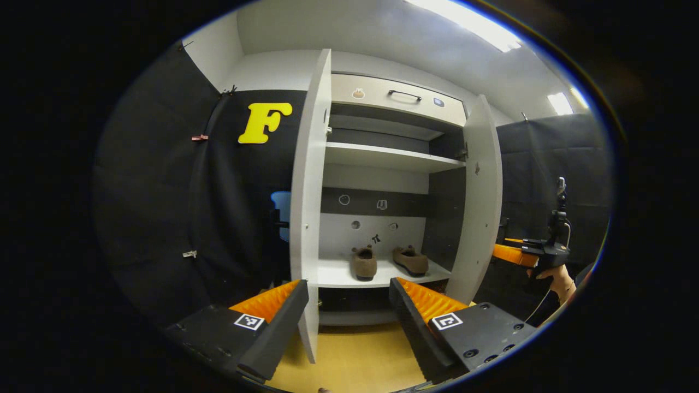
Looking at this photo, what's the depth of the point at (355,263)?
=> 54 cm
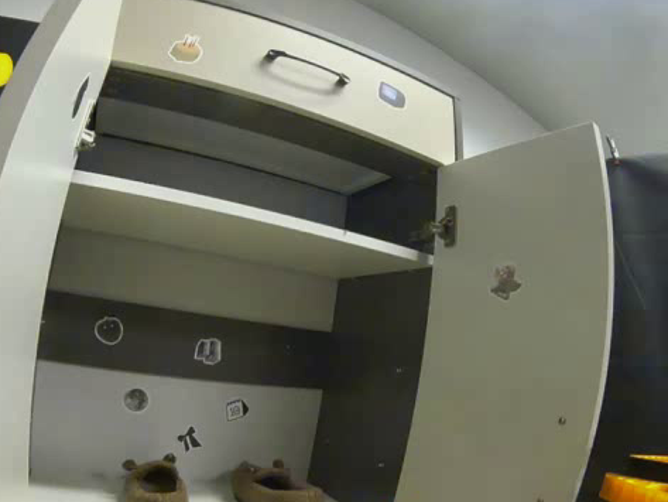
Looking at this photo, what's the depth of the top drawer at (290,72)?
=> 55 cm
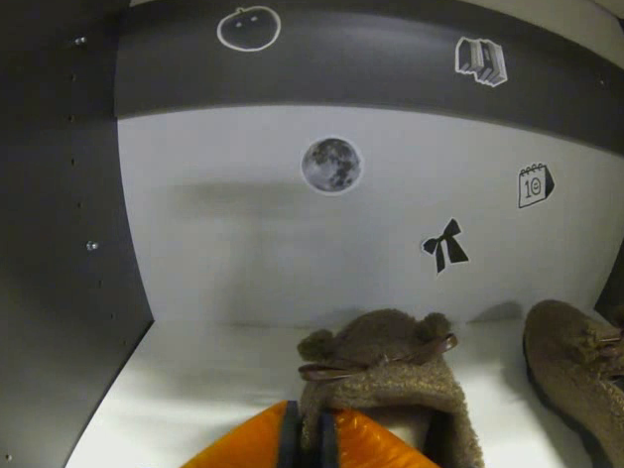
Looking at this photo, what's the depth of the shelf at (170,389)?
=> 18 cm
